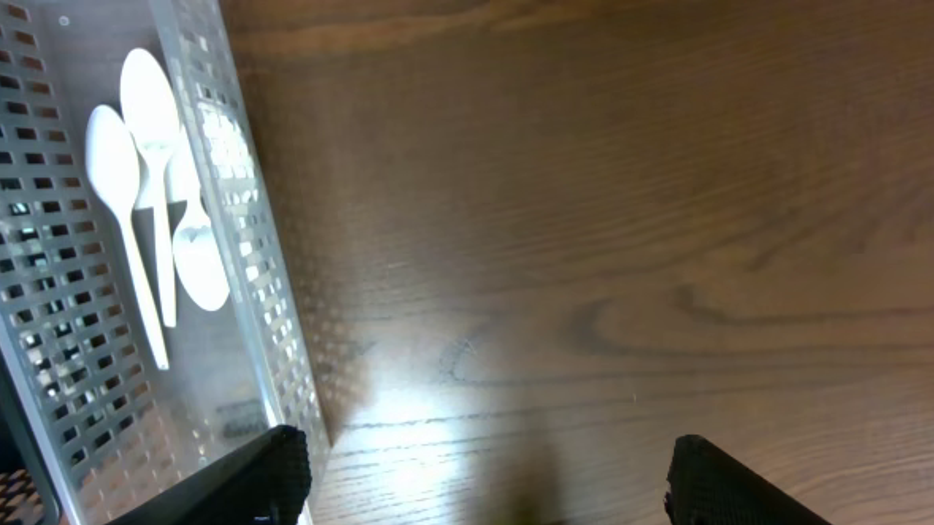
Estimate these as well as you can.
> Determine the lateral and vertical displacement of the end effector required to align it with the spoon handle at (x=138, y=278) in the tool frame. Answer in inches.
To center the spoon handle at (x=138, y=278) on the tool axis, the gripper moves 8.8in to the left and 2.4in down.
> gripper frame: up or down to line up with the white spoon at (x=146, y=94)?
In the tool frame, the vertical direction toward the white spoon at (x=146, y=94) is up.
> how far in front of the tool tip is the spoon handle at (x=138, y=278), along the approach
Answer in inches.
The fingertips would come level with the spoon handle at (x=138, y=278) after a forward move of 8.9in.
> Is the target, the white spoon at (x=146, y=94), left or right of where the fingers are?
The white spoon at (x=146, y=94) lies to the gripper's left.
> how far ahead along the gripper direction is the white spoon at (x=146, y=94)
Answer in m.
Along the tool axis, the white spoon at (x=146, y=94) sits beyond the tool tip by 0.245m.
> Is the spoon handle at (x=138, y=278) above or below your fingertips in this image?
The spoon handle at (x=138, y=278) appears above the fingertips in the image.
